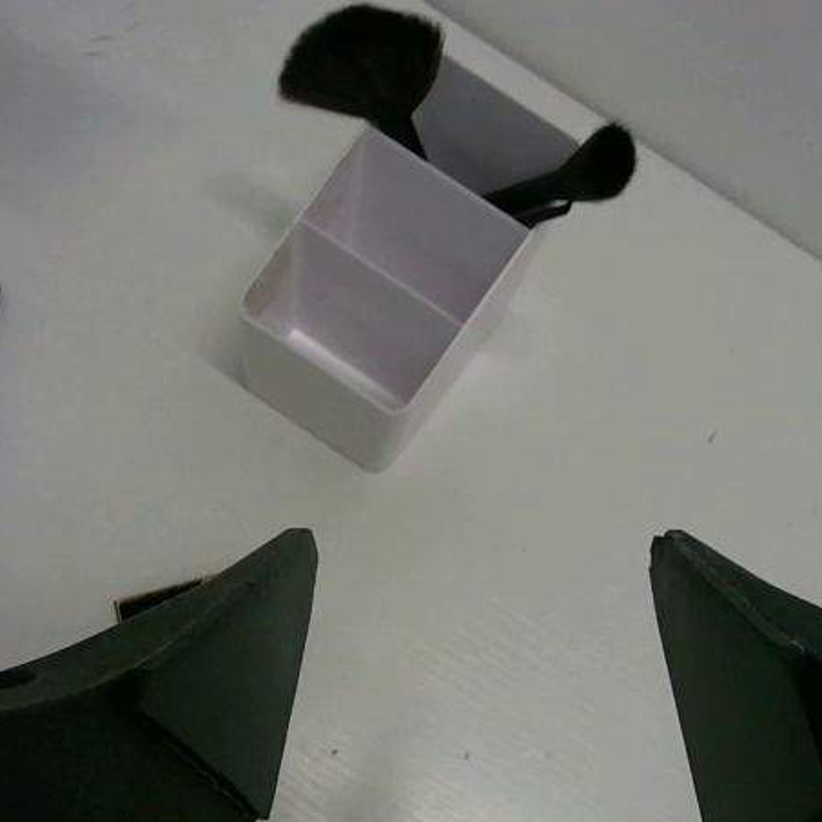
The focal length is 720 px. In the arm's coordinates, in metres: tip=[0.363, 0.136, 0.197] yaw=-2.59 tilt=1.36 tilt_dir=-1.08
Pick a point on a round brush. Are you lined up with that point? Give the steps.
Round brush: at (577, 171)
Where the gripper would land if it went straight down: (368, 704)
Offset right in the picture ~ 0.060 m
Offset up in the picture ~ 0.202 m
Picture right, in the arm's axes = (cos(yaw), sin(yaw)) = (cos(-2.59), sin(-2.59)) = (-0.852, -0.524)
Picture up, in the arm's axes = (-sin(yaw), cos(yaw)) = (0.524, -0.852)
Move = offset right * picture right + offset up * picture up = 0.060 * (-0.852, -0.524) + 0.202 * (0.524, -0.852) = (0.055, -0.204) m
New position = tip + move = (0.363, 0.136) + (0.055, -0.204) = (0.418, -0.068) m
Length of the move = sqrt(0.055**2 + (-0.204)**2) = 0.211 m
Lined up (within 0.02 m)? 0.211 >= 0.02, so no
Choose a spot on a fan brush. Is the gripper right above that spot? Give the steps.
Fan brush: at (356, 62)
Where the gripper would land if it went straight down: (368, 704)
Offset right in the picture ~ -0.040 m
Offset up in the picture ~ 0.237 m
Picture right, in the arm's axes = (cos(yaw), sin(yaw)) = (cos(-2.59), sin(-2.59)) = (-0.852, -0.524)
Picture up, in the arm's axes = (-sin(yaw), cos(yaw)) = (0.524, -0.852)
Move = offset right * picture right + offset up * picture up = -0.040 * (-0.852, -0.524) + 0.237 * (0.524, -0.852) = (0.158, -0.181) m
New position = tip + move = (0.363, 0.136) + (0.158, -0.181) = (0.521, -0.045) m
Length of the move = sqrt(0.158**2 + (-0.181)**2) = 0.240 m
Lined up (within 0.02 m)? 0.240 >= 0.02, so no
